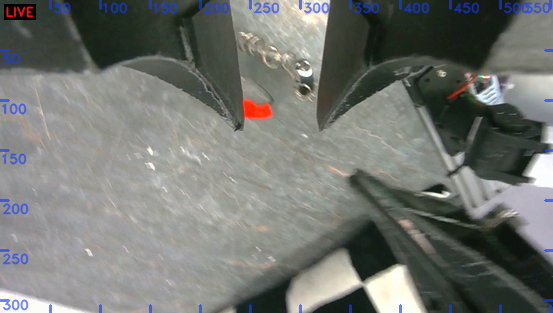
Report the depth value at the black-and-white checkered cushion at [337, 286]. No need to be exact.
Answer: 50 centimetres
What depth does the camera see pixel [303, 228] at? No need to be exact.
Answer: 55 centimetres
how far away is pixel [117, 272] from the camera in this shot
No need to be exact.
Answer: 50 centimetres
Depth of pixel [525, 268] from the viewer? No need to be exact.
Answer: 14 centimetres
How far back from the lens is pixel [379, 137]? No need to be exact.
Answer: 46 centimetres
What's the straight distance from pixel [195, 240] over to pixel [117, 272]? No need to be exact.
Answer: 15 centimetres
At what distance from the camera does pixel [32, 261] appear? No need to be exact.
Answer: 44 centimetres
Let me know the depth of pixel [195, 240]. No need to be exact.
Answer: 50 centimetres
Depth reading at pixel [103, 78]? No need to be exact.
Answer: 32 centimetres
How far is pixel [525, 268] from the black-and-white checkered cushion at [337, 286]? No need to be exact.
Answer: 40 centimetres
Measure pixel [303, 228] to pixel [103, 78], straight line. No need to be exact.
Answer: 41 centimetres
